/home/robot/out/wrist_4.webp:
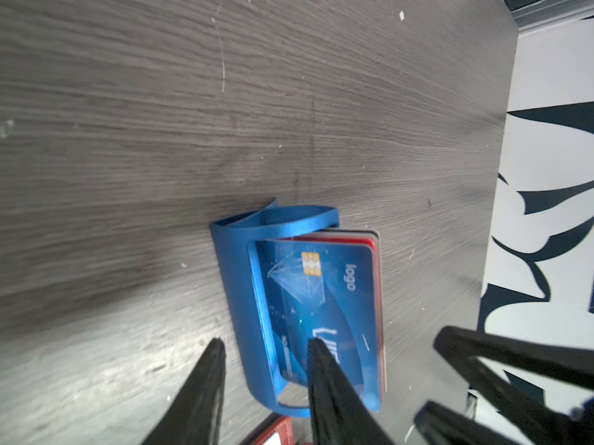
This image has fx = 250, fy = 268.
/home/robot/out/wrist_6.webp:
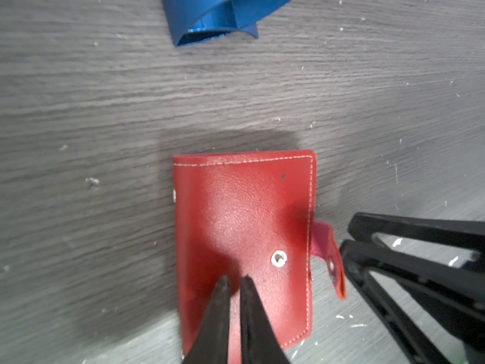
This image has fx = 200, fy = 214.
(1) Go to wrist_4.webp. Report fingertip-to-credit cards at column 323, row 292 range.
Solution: 39 millimetres
